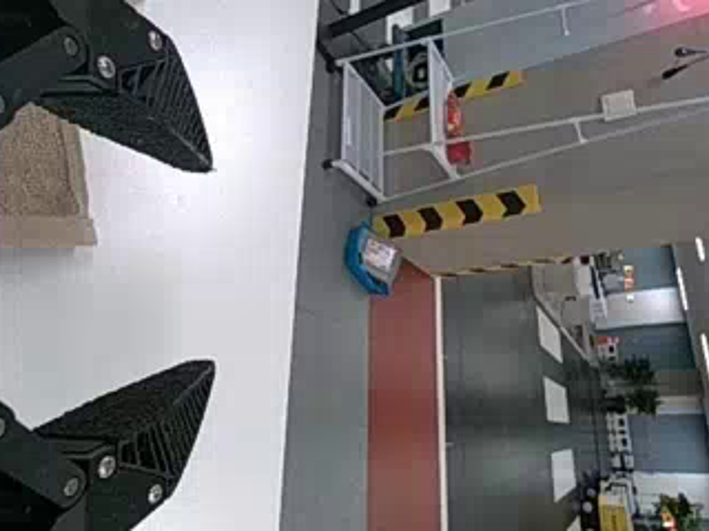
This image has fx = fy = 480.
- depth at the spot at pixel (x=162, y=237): 0.329 meters
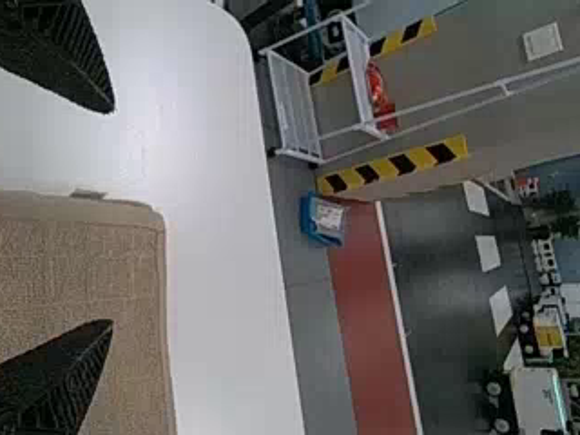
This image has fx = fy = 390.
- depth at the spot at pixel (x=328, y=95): 2.201 meters
